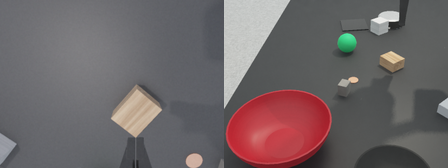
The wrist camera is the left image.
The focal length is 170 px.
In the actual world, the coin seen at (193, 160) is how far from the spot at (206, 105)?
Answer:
Around 87 mm.
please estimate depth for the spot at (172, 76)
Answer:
Around 221 mm.
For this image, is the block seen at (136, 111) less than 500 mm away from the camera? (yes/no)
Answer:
Yes.
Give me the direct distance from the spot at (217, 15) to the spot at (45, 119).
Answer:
Around 265 mm.
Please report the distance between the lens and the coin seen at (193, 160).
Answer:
Around 243 mm.
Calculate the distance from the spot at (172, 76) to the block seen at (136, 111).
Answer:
Around 67 mm.
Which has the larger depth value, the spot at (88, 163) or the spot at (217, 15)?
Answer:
The spot at (88, 163).
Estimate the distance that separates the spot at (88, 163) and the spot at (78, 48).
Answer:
Around 170 mm.
